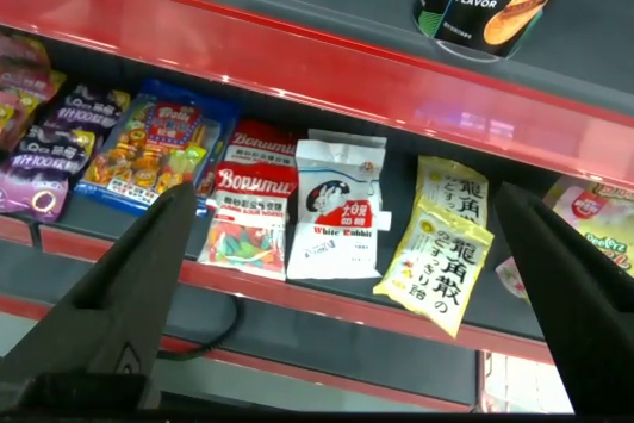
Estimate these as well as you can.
**Question:** how long the white packet at (337, 167) in real life
In metres, please.
**Answer:** about 0.217 meters

**Question:** Do you know how wide the white packet at (337, 167) is? In metres, please.
**Answer:** about 0.123 meters

**Question:** As seen in the photo, which lies farther from the camera: the red edge strip at (18, 308) or the white packet at (337, 167)?
**Answer:** the red edge strip

**Question:** Set the gripper width for the yellow packet at (436, 266): how wide is it? In metres, please.
**Answer:** about 0.127 meters

**Question:** I'm trying to tell which is farther from the camera, the dark can at (478, 22) or the yellow packet at (436, 266).
**Answer:** the yellow packet

